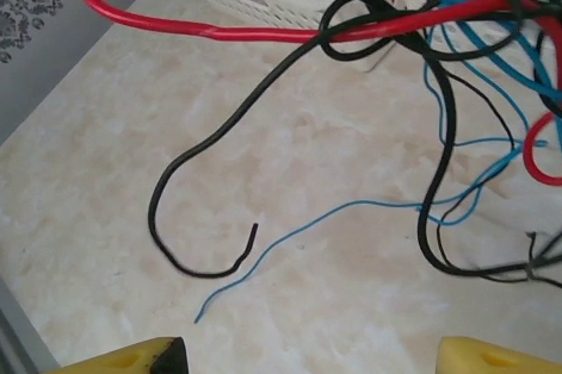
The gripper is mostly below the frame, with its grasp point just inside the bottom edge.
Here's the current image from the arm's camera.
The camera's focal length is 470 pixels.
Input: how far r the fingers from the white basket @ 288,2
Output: About 29.5 centimetres
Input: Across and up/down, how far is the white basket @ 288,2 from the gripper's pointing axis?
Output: 1.4 centimetres to the left, 4.3 centimetres up
